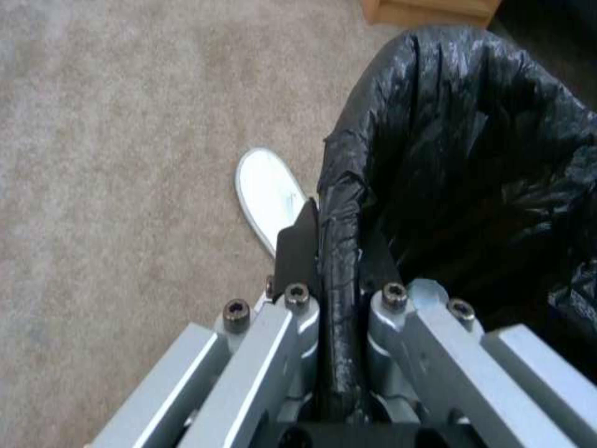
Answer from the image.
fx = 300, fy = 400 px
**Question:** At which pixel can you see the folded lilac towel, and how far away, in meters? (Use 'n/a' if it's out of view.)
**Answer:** n/a

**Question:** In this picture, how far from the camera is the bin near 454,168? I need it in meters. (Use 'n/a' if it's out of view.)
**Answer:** 0.159 meters

